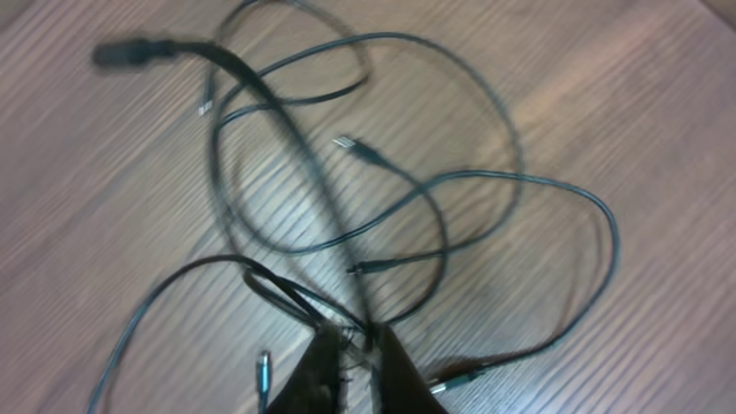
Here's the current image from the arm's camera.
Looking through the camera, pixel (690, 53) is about 32.3cm away.
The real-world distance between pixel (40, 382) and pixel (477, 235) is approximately 38.0cm.
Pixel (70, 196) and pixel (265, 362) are 21.8cm apart.
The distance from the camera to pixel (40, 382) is 30.4cm.
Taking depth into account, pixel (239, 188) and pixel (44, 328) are 19.9cm apart.
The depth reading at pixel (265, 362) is 30.4cm.
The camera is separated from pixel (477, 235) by 31.2cm.
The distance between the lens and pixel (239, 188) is 31.6cm.
